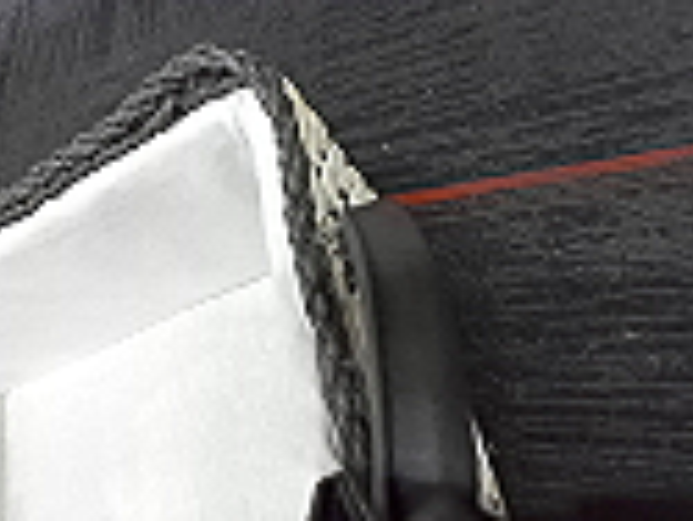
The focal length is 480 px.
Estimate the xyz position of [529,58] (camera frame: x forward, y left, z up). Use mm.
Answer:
(312, -112, 125)

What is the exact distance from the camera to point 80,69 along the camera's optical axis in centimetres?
50.8

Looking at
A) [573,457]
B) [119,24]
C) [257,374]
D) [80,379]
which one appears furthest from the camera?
[119,24]

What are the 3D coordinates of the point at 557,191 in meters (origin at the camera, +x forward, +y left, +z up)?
(0.285, -0.117, 0.039)

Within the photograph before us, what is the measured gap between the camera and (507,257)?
0.286m

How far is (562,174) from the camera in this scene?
286mm

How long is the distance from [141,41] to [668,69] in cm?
44.5

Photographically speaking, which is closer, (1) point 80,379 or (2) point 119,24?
(1) point 80,379

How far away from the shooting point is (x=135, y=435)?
335mm

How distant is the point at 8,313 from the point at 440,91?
0.313 meters

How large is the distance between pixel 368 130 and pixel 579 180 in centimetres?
13.7

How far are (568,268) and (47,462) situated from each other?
0.399m

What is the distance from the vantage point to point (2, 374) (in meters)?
0.355

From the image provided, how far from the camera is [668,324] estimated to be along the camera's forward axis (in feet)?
0.819

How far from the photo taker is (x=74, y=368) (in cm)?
37.2

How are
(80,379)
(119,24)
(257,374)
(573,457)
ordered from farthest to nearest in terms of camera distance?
(119,24), (80,379), (257,374), (573,457)

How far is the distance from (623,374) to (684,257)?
65mm

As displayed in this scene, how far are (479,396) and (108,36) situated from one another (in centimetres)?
51.3

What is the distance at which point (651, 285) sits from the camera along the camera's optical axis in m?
0.256

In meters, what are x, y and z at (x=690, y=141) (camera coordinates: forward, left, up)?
(0.267, -0.175, 0.061)

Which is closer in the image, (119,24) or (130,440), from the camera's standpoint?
(130,440)

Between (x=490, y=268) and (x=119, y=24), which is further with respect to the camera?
(x=119, y=24)

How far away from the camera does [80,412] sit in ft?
1.180
